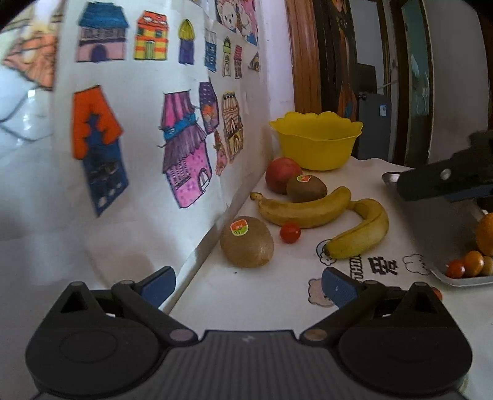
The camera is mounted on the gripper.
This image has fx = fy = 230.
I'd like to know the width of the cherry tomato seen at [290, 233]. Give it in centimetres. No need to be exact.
That'd be about 3cm.
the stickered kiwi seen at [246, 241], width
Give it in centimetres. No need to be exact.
5cm, roughly.
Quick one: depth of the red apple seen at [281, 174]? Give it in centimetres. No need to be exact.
Somewhere near 38cm.
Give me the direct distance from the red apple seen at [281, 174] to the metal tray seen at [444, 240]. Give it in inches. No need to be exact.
Looks like 11in.
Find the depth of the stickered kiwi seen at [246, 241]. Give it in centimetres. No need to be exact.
Roughly 23cm.
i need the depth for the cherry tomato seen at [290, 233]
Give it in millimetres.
I'd say 274mm.
